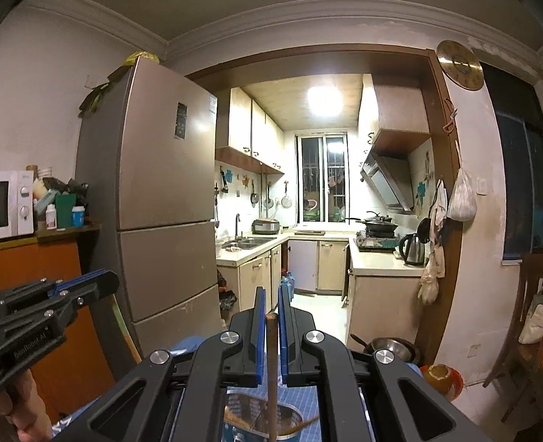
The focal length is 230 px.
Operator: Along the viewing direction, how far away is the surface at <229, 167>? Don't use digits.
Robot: two hundred sixty-one centimetres
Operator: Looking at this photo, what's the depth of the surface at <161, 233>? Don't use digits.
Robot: eighty-four centimetres
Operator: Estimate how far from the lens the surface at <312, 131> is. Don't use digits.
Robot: three hundred twenty-eight centimetres
